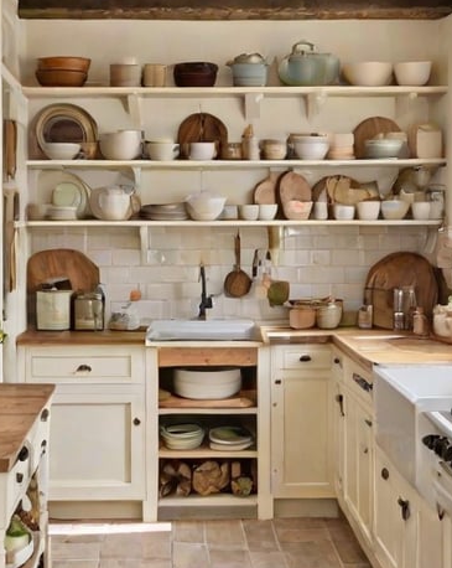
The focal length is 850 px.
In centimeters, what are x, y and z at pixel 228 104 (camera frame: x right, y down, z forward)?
(1, -100, 482)

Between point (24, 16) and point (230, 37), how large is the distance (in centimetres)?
112

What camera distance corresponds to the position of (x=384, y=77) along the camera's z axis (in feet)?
15.3

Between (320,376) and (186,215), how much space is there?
3.70ft

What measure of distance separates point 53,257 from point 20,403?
6.52ft

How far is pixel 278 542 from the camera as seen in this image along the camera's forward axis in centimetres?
402

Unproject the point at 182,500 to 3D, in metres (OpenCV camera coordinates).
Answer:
(-0.22, 1.12, 4.33)

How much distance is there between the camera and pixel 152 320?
4770mm

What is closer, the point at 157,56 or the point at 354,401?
the point at 354,401

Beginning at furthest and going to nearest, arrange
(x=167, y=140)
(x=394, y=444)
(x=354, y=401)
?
1. (x=167, y=140)
2. (x=354, y=401)
3. (x=394, y=444)

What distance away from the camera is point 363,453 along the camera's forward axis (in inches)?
142

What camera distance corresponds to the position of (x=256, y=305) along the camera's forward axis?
15.9 feet

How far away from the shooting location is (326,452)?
432 centimetres

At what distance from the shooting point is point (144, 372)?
13.9ft

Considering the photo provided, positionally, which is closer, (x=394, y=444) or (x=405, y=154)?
(x=394, y=444)

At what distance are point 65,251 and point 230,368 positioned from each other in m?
1.17

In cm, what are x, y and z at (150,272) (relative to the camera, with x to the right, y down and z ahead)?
(-43, -7, 479)

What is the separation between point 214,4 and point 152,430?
87.5 inches

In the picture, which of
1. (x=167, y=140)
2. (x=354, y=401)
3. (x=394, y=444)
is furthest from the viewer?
(x=167, y=140)

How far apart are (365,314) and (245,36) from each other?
167cm

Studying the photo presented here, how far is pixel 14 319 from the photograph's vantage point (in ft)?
13.9

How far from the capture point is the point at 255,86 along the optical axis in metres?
4.58

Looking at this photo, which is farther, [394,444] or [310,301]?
[310,301]
